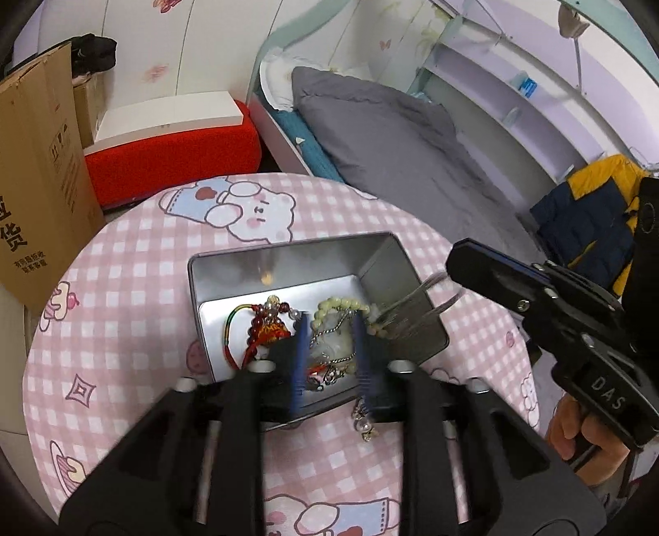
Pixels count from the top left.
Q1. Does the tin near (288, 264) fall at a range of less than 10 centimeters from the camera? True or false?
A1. False

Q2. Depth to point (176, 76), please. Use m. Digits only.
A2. 0.738

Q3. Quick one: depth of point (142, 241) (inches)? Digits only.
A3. 6.8

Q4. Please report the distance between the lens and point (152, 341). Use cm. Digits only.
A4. 14.2

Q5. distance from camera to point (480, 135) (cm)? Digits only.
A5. 125.3

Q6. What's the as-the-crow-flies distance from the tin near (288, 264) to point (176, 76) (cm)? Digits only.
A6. 120.7

